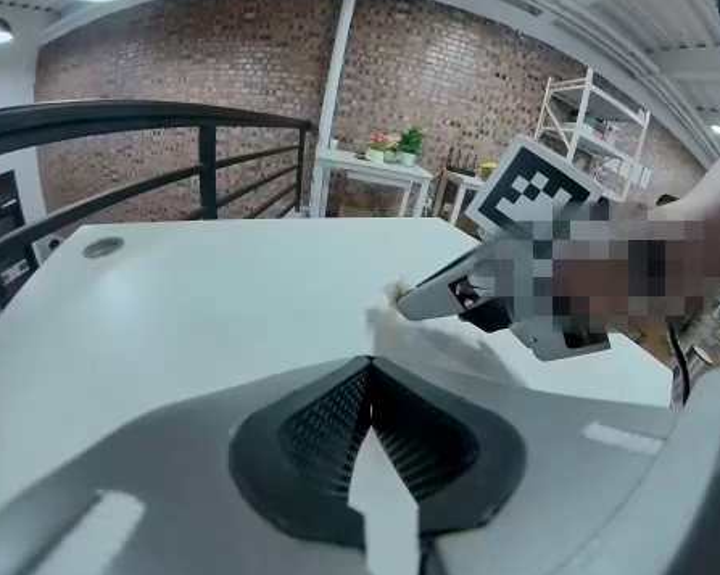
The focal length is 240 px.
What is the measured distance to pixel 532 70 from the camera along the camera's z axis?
5.130ft

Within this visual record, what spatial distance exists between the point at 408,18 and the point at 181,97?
2507 mm

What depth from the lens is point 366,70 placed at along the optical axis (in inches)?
67.47

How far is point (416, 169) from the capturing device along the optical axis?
1.643m

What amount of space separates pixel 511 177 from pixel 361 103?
2.435m

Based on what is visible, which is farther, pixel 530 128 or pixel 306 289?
pixel 530 128

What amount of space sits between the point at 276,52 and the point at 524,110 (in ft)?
8.672

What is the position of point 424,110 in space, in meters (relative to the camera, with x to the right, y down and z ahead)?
(0.620, -1.695, 1.913)

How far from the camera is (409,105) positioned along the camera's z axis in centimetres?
189.4

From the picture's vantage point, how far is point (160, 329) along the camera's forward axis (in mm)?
200

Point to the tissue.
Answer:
[395,311]

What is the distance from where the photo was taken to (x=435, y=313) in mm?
216

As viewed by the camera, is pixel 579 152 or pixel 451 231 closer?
pixel 451 231

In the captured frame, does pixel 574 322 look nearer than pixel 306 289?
Yes

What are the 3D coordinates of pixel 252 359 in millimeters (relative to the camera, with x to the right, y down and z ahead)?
(-91, 64, 201)

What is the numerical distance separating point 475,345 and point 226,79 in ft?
9.792

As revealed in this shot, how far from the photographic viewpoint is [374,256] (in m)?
0.385

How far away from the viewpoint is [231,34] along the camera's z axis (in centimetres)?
147.0
